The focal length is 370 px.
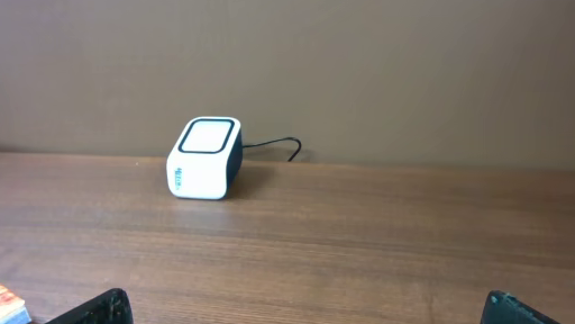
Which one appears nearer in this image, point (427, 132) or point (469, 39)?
point (469, 39)

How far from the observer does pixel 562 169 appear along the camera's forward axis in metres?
0.561

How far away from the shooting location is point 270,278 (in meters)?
0.371

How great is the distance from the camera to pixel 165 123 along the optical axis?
2.198 ft

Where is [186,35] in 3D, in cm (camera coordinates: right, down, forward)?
(-16.0, -20.2, 59.7)

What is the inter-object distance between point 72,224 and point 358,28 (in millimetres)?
479

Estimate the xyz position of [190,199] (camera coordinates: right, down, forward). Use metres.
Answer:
(-0.139, 0.055, 0.533)

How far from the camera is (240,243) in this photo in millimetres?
428

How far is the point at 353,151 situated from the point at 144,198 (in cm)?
33.8

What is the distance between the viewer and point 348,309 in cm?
32.7

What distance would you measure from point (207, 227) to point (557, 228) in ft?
1.414

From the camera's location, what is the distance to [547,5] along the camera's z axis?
1.568ft

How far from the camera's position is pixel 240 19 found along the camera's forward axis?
0.569 metres

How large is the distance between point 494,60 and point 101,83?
64.7 centimetres

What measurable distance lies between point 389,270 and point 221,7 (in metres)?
0.450

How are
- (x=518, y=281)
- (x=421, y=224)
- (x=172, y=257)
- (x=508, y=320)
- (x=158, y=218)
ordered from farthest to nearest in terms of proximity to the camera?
1. (x=158, y=218)
2. (x=421, y=224)
3. (x=172, y=257)
4. (x=518, y=281)
5. (x=508, y=320)

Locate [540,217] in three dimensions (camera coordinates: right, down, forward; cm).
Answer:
(32.3, 7.1, 44.2)

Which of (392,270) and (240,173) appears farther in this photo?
(240,173)

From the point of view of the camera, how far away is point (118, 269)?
39.7cm

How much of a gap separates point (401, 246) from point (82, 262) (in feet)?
1.174

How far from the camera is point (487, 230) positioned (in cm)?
42.6

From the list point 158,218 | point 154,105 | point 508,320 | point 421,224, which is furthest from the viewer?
point 154,105
